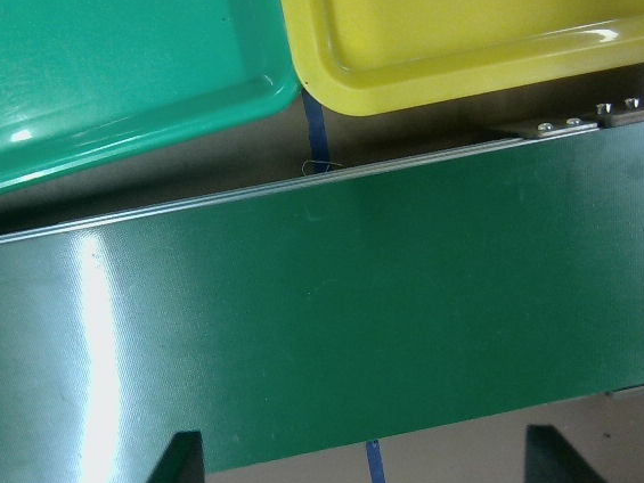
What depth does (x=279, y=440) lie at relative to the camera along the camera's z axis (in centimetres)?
29.0

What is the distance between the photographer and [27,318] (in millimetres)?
262

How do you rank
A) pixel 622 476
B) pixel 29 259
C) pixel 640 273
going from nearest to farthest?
pixel 29 259 < pixel 640 273 < pixel 622 476

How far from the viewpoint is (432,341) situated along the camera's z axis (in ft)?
0.925

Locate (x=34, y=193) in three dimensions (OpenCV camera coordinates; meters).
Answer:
(-0.170, -0.029, 0.312)

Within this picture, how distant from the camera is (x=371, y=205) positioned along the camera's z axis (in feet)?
0.850

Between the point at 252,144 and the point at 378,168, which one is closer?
the point at 378,168

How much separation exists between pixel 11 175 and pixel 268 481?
0.265 meters

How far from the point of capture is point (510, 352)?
0.943 feet

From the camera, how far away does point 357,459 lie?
1.254ft

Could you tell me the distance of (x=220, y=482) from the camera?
37.9cm

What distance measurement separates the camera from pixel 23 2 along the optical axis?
28.3 centimetres

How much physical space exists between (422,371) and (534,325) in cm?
6.5

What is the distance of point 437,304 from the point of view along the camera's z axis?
0.907ft

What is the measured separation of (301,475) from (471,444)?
0.417ft

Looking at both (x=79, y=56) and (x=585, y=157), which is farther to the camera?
(x=79, y=56)

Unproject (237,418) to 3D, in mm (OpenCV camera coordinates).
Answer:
(-46, 96, 285)

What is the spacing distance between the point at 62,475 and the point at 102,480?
2.1cm

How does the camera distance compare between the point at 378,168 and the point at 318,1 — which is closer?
the point at 378,168

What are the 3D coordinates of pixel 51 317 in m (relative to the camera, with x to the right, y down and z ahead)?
(-0.134, 0.038, 0.262)

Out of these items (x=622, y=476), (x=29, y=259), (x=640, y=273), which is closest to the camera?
(x=29, y=259)

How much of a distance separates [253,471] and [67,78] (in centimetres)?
28.6

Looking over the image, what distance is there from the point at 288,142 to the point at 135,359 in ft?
0.489
